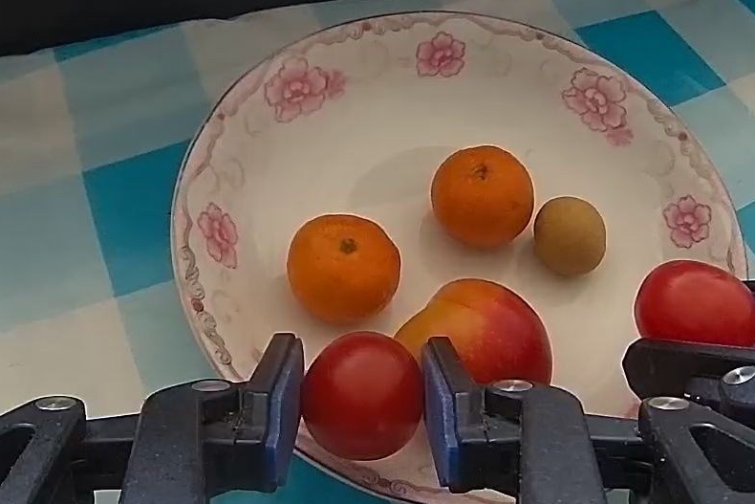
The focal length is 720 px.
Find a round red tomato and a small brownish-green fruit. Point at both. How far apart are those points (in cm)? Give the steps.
Round red tomato: pixel (360, 393), depth ≈ 13.6 cm
Small brownish-green fruit: pixel (571, 235), depth ≈ 22.3 cm
Difference across the image ≈ 7.1 cm
Depth difference = 22.3 - 13.6 = 8.7 cm
Straight-line distance = sqrt(difference across the image^2 + depth difference^2) = sqrt(7.1^2 + 8.7^2) = 11.2 cm
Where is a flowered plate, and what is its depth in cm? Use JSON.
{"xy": [598, 98], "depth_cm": 25.8}
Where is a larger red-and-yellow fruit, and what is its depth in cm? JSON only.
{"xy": [487, 323], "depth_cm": 17.8}
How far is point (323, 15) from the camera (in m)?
0.305
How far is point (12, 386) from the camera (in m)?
0.198
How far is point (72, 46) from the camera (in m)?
0.281
